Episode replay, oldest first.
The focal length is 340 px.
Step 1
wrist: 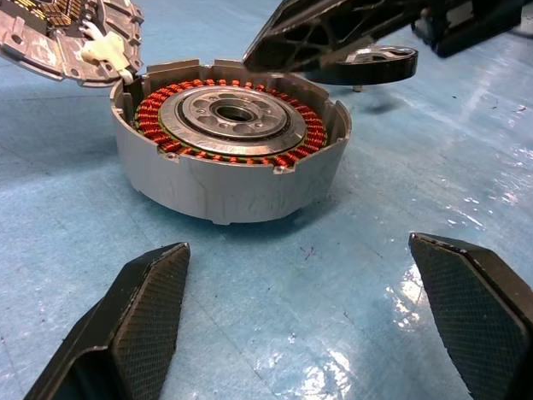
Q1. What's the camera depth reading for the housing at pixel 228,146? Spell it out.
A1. one hundred twenty-two millimetres

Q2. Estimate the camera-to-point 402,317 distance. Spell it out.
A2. one hundred fourteen millimetres

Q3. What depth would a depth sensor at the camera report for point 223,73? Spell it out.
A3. one hundred sixty-eight millimetres

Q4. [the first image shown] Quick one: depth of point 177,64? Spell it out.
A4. one hundred fifty-five millimetres

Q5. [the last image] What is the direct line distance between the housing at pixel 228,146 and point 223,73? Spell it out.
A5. sixty-four millimetres

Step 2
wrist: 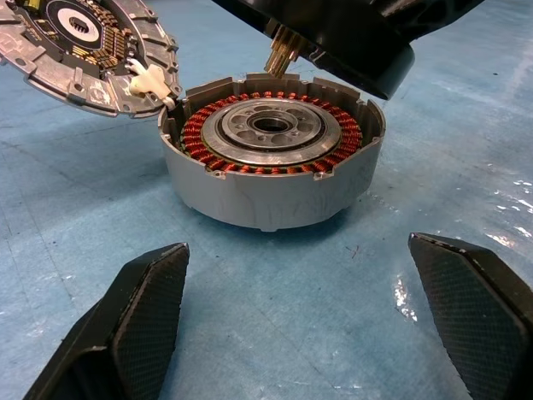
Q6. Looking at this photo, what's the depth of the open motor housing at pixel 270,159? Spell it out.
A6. one hundred twenty-seven millimetres

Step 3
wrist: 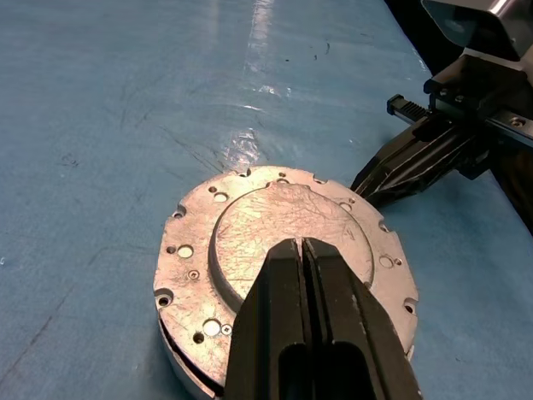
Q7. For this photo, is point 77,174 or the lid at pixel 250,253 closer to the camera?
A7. the lid at pixel 250,253

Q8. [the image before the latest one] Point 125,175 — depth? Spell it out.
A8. one hundred sixty-six millimetres

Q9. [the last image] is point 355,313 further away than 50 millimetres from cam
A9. yes

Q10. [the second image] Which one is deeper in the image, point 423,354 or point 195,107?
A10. point 195,107

